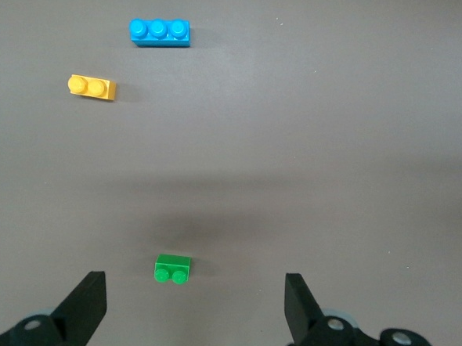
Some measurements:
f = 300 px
After mirroring the image top-to-bottom, on which side of the gripper, right or left, would the green two-stud brick located at (x=172, y=267) sit? Answer: Left
If you push the green two-stud brick located at (x=172, y=267) sideways from its left side, as seen from the camera, does it move away from the gripper or toward the gripper? Answer: Toward the gripper
